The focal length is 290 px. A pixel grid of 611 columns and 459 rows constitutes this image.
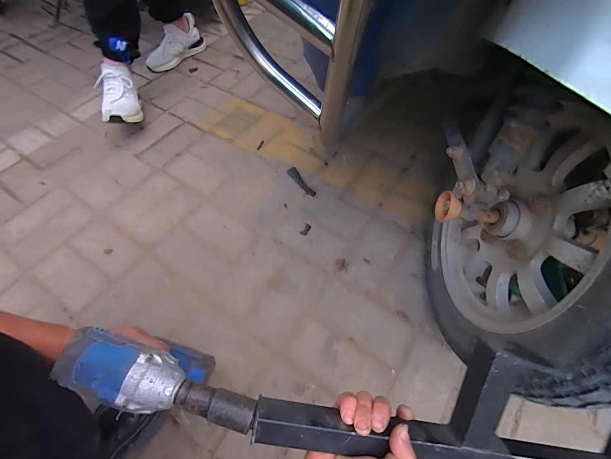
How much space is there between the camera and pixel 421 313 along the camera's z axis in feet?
1.95

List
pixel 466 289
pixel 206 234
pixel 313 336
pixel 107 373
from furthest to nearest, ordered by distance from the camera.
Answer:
pixel 206 234
pixel 313 336
pixel 466 289
pixel 107 373

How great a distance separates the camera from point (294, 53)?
3.734 feet

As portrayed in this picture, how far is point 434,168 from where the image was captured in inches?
31.54

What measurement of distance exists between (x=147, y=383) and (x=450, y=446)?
31.2cm

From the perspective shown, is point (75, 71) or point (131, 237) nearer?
point (131, 237)

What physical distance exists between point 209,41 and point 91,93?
514mm

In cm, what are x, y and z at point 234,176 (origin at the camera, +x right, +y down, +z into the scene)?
(-20.2, -15.1, 83.5)

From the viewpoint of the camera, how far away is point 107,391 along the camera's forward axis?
281 mm

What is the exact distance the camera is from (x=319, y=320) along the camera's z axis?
595 mm

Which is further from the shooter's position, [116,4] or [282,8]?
[116,4]

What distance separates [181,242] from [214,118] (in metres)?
0.47

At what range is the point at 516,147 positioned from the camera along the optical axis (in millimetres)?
343

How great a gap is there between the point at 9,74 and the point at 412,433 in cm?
175.3

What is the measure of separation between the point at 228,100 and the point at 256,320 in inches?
30.89

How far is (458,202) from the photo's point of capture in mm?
419

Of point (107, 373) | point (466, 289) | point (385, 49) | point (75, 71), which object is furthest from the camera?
point (75, 71)

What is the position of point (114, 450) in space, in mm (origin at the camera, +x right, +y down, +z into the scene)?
(-289, 334, 444)

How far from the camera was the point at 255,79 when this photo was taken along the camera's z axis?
1094mm

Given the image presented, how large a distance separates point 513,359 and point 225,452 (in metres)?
0.47

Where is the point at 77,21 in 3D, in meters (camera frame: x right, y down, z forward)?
(-1.070, -0.977, 1.376)

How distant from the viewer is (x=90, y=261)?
0.69 m

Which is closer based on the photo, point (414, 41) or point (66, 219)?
point (414, 41)
